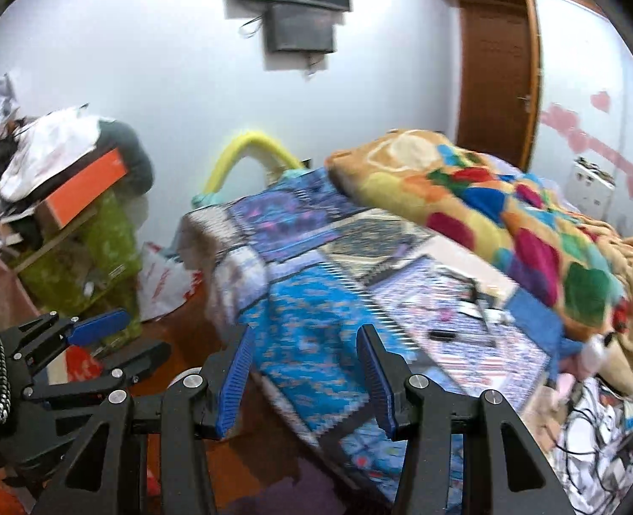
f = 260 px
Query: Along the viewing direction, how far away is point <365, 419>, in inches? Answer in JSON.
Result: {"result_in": 12.4}
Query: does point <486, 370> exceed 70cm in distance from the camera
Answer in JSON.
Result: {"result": false}
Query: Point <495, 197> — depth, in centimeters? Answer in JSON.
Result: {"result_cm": 55.8}
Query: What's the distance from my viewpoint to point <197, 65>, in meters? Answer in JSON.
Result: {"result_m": 0.843}
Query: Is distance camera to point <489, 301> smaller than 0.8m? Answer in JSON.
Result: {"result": true}
